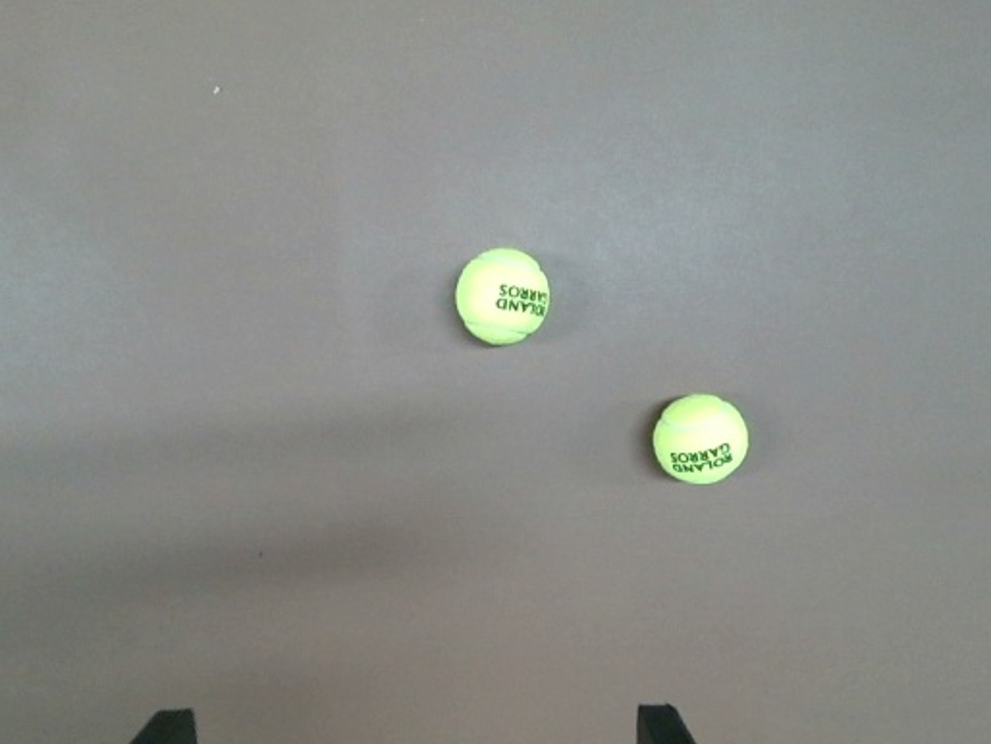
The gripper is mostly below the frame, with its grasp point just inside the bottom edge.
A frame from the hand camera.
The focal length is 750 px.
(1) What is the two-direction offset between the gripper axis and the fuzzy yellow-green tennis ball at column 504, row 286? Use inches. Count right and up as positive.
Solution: 1.6, 5.1
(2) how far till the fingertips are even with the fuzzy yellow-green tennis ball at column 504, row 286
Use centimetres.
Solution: 36.8
